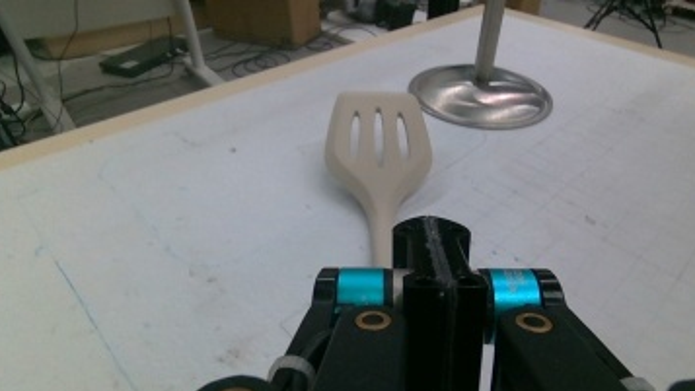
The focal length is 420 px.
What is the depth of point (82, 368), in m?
0.204
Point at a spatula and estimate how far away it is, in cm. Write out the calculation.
Pixel: (392, 168)
Edges: (339, 179), (423, 179)
Apparent size = 423 - 339 = 84 px
Real size: about 6.0 cm
Depth = focal length * real size / apparent size = 420 * 6.0 / 84 = 30.0 cm
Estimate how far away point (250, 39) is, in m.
2.273
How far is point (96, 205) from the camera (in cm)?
29.3
